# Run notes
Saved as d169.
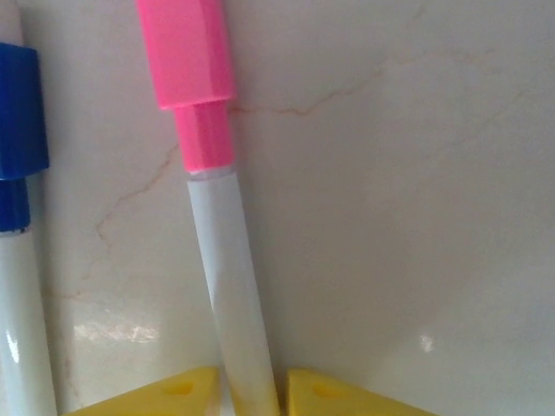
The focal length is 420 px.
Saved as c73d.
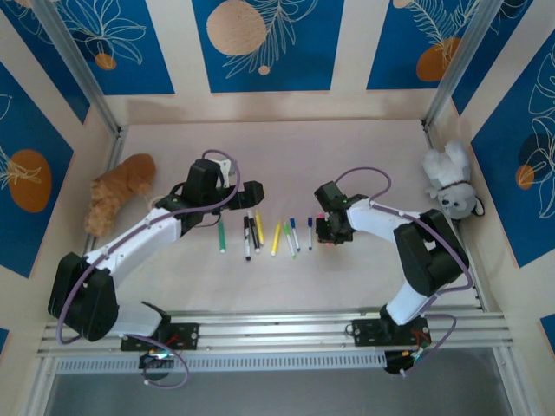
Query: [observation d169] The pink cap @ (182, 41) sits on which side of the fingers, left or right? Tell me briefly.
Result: Confirmed: left.
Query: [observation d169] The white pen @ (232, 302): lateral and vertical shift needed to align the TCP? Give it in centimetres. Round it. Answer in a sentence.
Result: Translate 0 centimeters left and 2 centimeters up.
